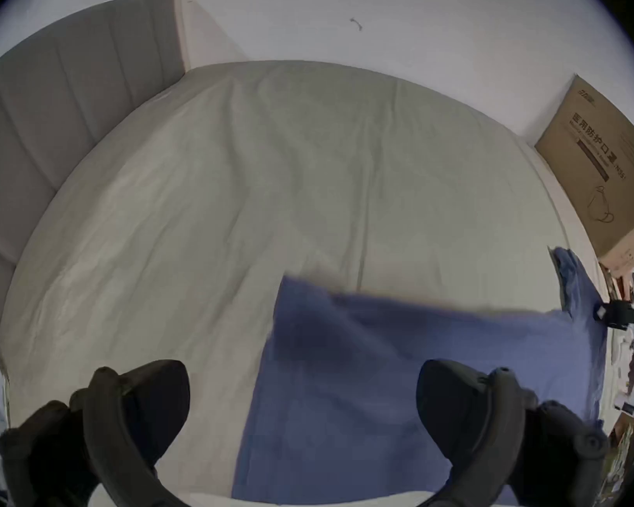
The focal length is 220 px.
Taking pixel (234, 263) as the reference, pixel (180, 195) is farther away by 0.033m.
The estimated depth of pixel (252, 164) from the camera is 0.245m.
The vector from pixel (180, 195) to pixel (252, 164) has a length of 0.092m.
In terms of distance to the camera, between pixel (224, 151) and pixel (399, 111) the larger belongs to pixel (399, 111).
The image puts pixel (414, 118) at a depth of 0.379m.
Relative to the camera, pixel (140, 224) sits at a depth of 0.190m.
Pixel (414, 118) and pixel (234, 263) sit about 0.446m from each other.
